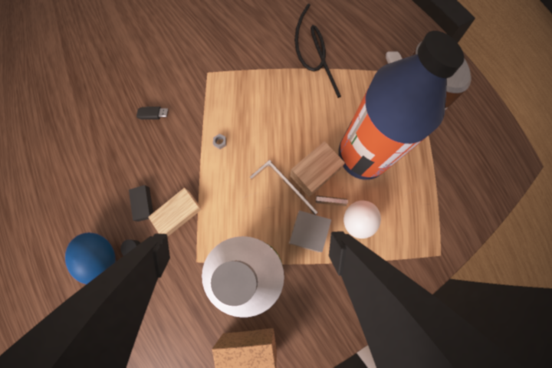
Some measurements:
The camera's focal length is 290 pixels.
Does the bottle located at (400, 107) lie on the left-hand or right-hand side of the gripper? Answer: Right.
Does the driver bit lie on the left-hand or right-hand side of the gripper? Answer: Right.
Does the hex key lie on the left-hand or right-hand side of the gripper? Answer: Right.
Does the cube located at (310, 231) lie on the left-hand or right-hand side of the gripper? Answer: Right.
